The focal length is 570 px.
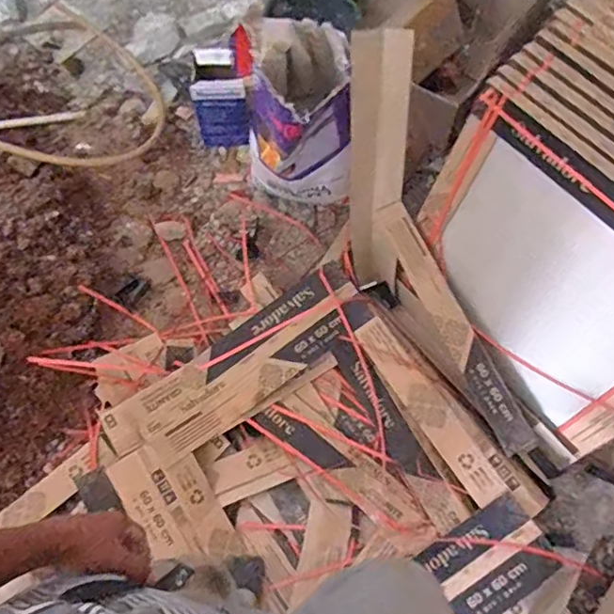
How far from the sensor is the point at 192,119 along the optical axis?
1.76 meters

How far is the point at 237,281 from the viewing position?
59.36 inches

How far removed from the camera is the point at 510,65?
104.1cm

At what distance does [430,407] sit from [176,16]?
1.65 m

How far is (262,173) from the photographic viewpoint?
1431 mm

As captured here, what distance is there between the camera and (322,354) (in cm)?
131.8

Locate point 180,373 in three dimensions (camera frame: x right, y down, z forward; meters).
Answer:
(-0.283, 0.149, 1.269)

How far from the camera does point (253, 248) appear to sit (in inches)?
60.40

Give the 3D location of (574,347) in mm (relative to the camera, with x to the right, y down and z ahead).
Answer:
(521, 79, 1108)

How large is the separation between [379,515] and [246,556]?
29.4cm

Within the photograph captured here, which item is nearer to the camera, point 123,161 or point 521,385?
point 521,385

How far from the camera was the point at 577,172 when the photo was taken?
95.1cm

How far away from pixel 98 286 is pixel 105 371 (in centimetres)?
23.5

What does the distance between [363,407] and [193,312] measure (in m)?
0.50

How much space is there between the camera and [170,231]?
5.197 feet

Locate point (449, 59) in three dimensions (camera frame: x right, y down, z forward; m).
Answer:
(0.416, -0.720, 1.657)

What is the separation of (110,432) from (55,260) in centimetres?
50.5

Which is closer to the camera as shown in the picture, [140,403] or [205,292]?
[140,403]

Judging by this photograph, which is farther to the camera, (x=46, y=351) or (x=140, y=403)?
(x=46, y=351)

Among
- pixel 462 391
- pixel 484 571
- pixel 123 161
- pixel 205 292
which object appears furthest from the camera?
pixel 123 161

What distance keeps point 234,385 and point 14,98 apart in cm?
121.4

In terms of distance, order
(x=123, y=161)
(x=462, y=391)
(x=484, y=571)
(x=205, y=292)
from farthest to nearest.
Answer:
(x=123, y=161)
(x=205, y=292)
(x=462, y=391)
(x=484, y=571)

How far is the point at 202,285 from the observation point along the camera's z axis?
150.1cm
